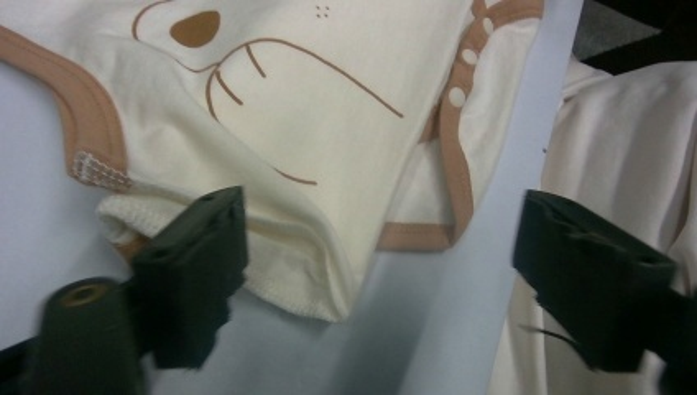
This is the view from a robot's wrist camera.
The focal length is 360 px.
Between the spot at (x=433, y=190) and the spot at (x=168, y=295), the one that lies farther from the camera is the spot at (x=433, y=190).
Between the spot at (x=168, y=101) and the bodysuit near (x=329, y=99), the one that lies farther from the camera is the bodysuit near (x=329, y=99).
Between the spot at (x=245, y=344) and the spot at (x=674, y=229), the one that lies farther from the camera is the spot at (x=674, y=229).
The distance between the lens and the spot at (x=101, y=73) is 0.126 meters.
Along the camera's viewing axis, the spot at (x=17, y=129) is 0.120 meters out.
